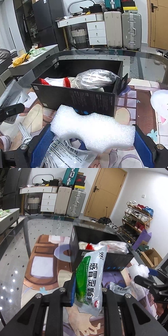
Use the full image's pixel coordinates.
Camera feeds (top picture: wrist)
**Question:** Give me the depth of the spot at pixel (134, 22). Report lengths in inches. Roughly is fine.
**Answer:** 55in

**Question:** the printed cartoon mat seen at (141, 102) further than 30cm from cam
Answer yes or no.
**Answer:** no

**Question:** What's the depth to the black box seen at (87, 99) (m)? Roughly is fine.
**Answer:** 0.16m

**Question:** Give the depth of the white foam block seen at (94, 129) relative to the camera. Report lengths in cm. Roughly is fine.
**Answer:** 10cm

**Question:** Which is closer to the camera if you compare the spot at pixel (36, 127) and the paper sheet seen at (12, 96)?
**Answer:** the paper sheet seen at (12, 96)

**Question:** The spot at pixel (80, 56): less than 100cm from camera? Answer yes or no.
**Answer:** yes

